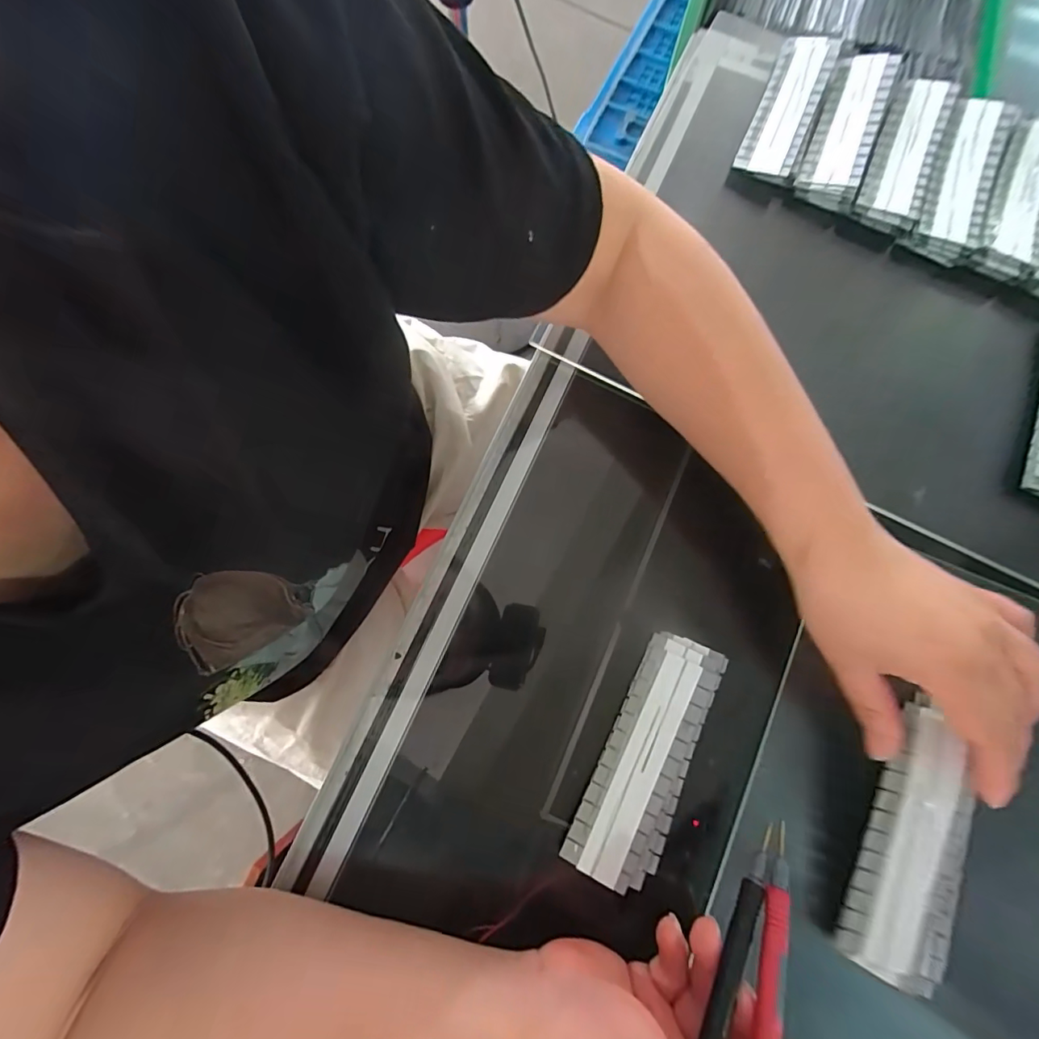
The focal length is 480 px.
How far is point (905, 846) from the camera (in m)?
0.238
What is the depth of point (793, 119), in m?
0.346
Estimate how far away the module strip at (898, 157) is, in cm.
34.1
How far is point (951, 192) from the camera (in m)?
0.332
